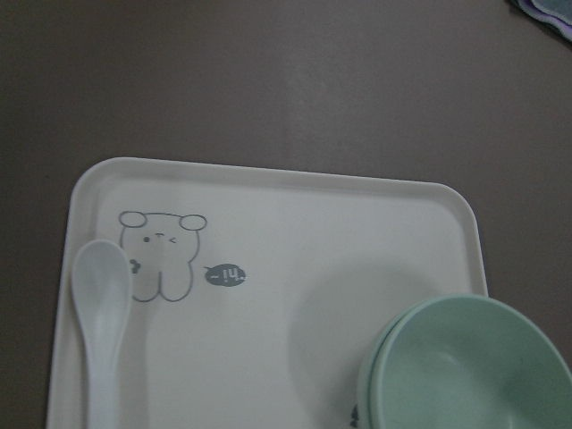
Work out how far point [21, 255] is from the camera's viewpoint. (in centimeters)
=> Its depth is about 27 centimeters.
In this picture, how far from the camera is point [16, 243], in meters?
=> Estimated at 0.27 meters.
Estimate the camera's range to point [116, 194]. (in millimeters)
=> It's roughly 295 millimeters from the lens.
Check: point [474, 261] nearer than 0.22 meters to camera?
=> No.
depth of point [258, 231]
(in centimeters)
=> Estimated at 31 centimeters.
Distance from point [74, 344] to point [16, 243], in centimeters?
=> Looks like 8 centimeters.
